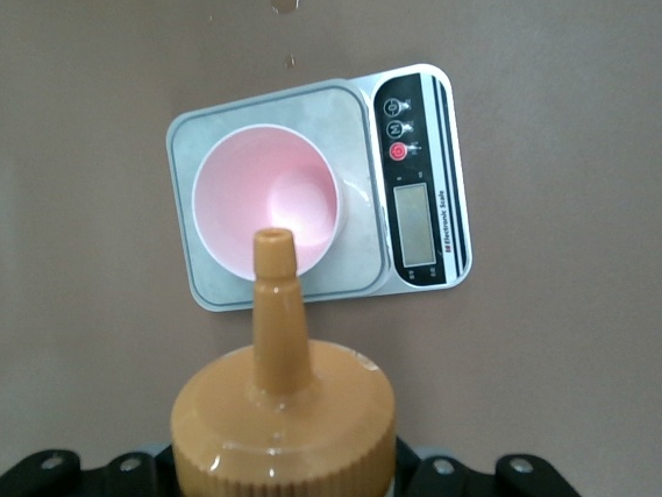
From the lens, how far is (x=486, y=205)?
310 mm

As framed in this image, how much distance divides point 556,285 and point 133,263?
32.8 centimetres

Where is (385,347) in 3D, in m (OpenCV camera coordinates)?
(0.041, 0.074, 0.335)

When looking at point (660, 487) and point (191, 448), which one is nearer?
point (191, 448)

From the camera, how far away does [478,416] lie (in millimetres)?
324

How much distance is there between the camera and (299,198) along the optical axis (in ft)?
0.99

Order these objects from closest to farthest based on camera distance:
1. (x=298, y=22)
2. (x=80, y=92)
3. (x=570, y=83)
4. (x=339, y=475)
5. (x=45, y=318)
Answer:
(x=339, y=475) → (x=570, y=83) → (x=298, y=22) → (x=80, y=92) → (x=45, y=318)

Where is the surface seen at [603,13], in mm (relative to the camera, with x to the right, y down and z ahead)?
(172, -149, 284)

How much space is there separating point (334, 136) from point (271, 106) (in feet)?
0.16

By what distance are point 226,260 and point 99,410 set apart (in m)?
0.27

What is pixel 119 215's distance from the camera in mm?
376

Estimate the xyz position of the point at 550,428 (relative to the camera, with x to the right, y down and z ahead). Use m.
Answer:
(0.155, 0.127, 0.313)

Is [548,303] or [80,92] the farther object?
[80,92]

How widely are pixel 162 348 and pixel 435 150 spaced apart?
0.889 ft

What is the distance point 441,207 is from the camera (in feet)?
0.98

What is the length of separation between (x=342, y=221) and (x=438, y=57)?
135 millimetres

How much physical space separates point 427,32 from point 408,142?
8.0cm

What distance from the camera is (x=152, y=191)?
367 mm

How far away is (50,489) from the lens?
0.10 m

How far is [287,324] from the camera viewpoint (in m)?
0.10

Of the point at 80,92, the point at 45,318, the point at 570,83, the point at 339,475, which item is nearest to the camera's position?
the point at 339,475

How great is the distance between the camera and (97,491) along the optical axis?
0.328ft

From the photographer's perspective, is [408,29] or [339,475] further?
[408,29]
